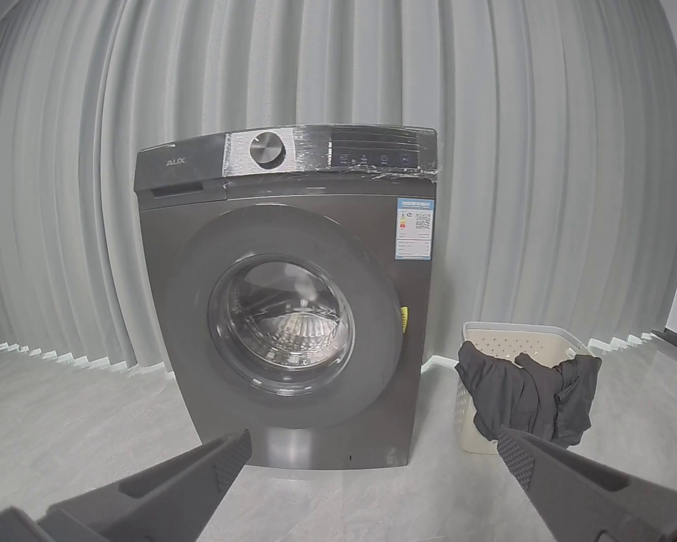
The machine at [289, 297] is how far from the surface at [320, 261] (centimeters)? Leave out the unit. 15.9
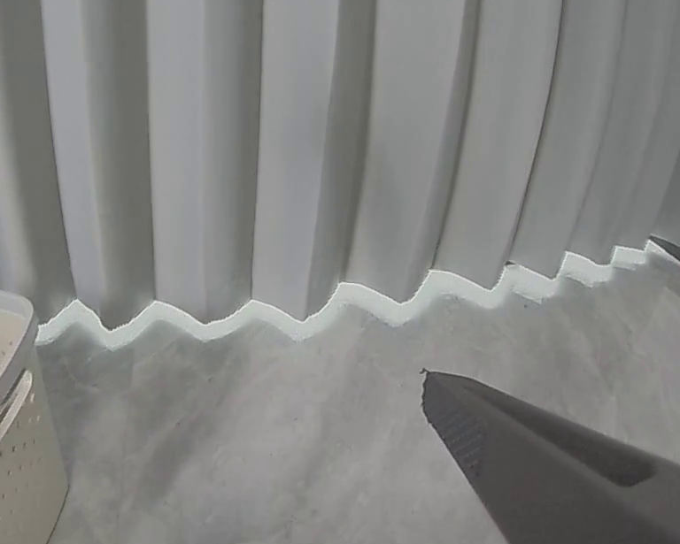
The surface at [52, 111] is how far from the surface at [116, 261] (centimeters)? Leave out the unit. 31.6
